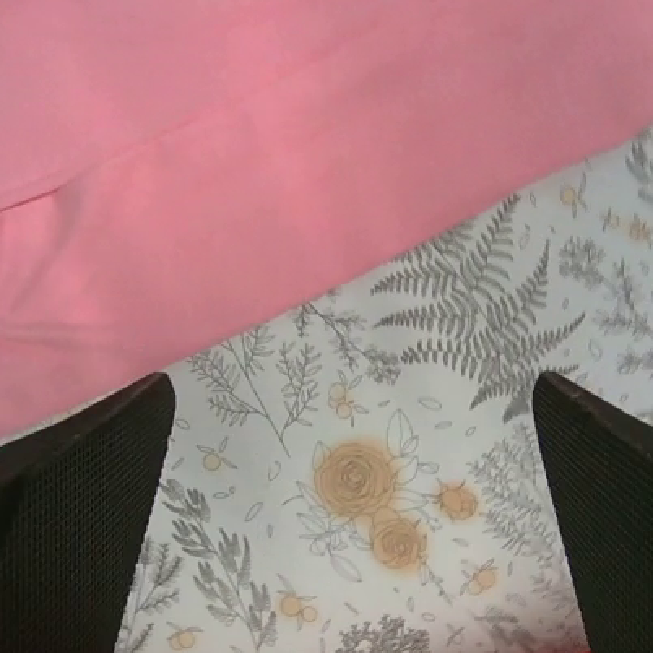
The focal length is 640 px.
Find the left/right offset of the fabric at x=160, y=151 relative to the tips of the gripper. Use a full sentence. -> Compared with the fingertips, the fabric at x=160, y=151 sits off to the side by 103 millimeters left.
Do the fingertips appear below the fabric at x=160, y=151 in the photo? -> Yep.
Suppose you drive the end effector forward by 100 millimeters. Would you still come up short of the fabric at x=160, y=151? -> yep
